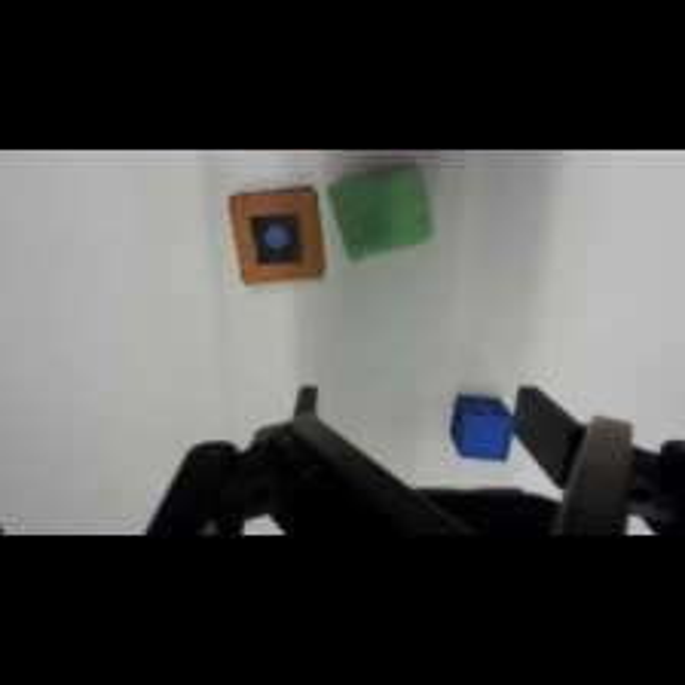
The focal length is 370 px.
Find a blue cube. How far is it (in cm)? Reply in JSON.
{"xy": [481, 426], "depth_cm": 43.0}
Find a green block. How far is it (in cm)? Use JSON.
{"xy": [380, 209], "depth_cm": 36.9}
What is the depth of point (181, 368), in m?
0.47
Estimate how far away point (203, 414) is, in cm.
48.3
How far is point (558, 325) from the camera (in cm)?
44.5
